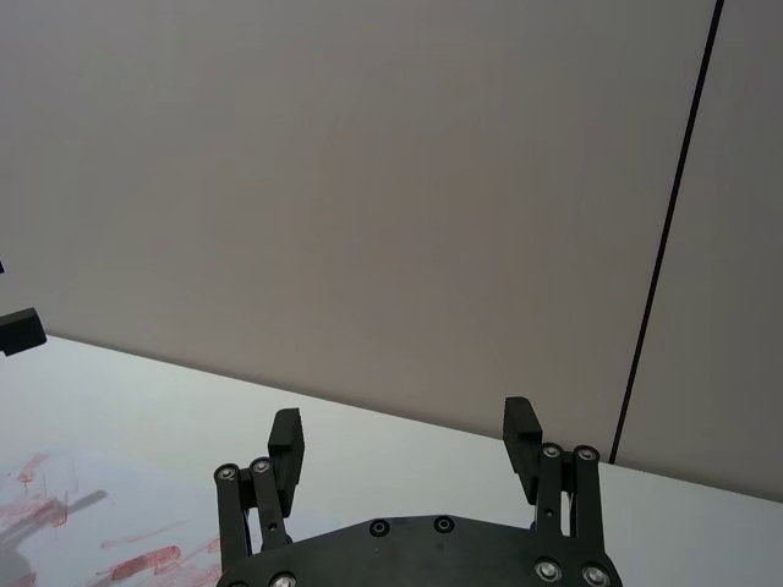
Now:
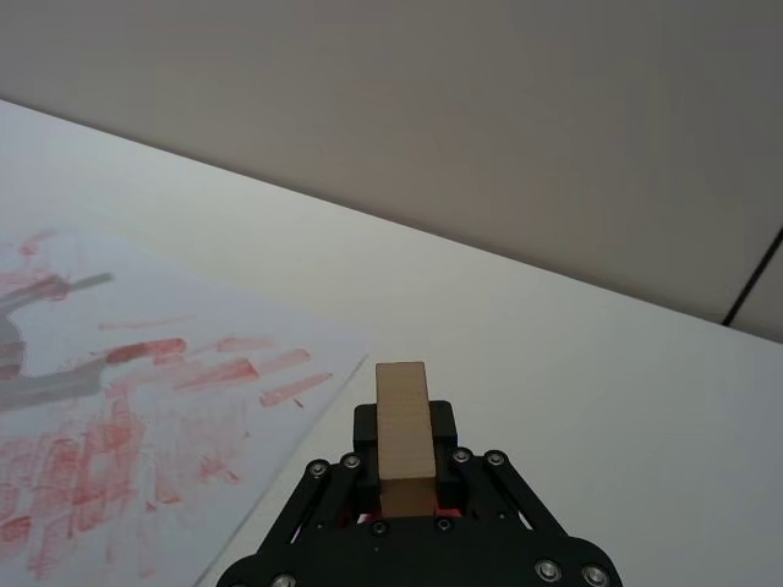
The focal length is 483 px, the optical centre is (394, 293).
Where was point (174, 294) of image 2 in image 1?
[164, 502]
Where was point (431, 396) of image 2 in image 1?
hidden
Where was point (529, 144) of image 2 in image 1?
[440, 338]
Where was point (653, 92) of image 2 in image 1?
[520, 299]
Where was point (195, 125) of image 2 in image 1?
[165, 334]
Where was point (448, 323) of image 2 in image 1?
[394, 497]
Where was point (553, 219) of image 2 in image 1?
[468, 391]
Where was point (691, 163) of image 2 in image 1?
[557, 345]
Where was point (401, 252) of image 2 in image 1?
[351, 435]
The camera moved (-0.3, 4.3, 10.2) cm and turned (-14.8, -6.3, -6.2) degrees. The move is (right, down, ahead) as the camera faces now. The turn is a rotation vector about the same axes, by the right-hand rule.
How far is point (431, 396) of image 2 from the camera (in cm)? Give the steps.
In image 1: hidden, so can't triangulate
Depth by eye ~ 26.4 cm
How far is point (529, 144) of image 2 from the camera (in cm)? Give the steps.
In image 1: (440, 338)
Lens distortion: small
Without the rotation = (440, 338) rotated by (14.8, 6.3, 6.2) degrees = (497, 220)
Parallax in y = 220 - 144 = 76 px
Pixels from centre = 220 - 293 = -73 px
Depth = (focal length * move down - pixels from centre * move ahead) / parallax = (483 * 4.3 - (-73) * 10.2) / 76 = (2076.9 - (-744.6)) / 76 = 2821.5 / 76 = 37.1 cm
